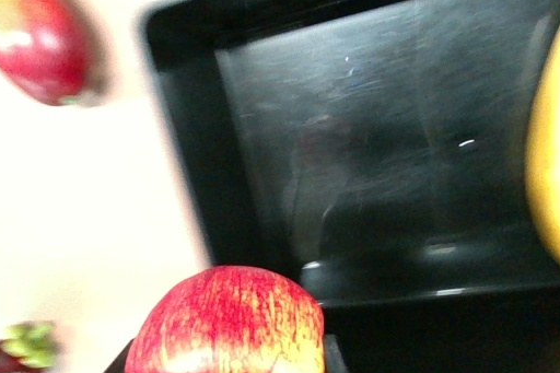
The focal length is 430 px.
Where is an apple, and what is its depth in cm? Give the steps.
Position in the image: (224, 360)
Edges: (127, 359), (324, 359)
Apparent span = 324 − 127 = 197 px
Real span ≈ 6.1 cm
Depth = focal length × real span / apparent span = 430 × 6.1 / 197 = 13.3 cm
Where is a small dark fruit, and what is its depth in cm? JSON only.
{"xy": [13, 361], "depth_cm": 38.0}
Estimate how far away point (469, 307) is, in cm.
29.7
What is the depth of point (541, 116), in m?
0.249
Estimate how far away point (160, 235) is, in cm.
35.2
